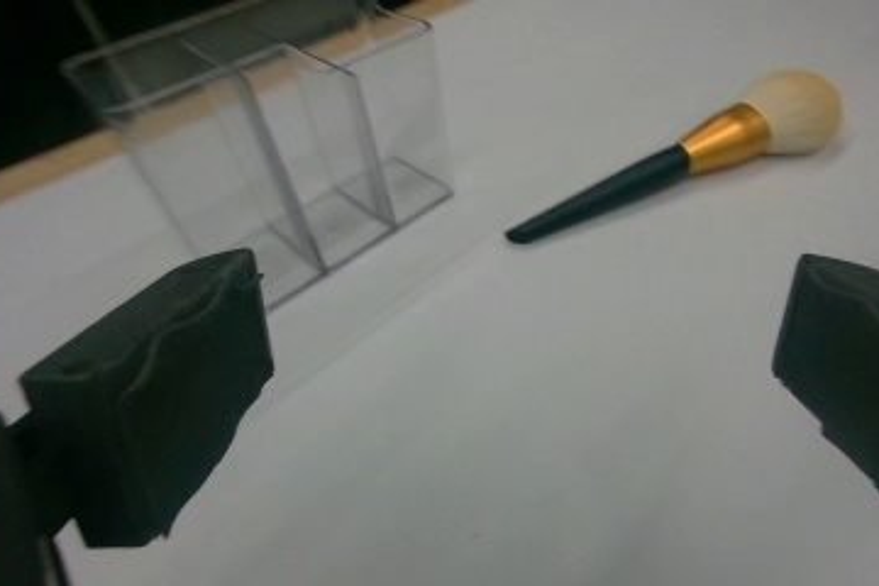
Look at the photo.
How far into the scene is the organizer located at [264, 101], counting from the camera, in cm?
About 18.9 cm from the camera.
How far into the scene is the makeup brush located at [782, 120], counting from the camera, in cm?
About 26.6 cm from the camera.
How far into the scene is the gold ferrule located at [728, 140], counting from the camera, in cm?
About 26.5 cm from the camera.
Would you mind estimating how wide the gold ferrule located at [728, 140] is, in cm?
2.6 cm or so.
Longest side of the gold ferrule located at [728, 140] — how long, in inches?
I'd put the gold ferrule located at [728, 140] at 1.8 in.
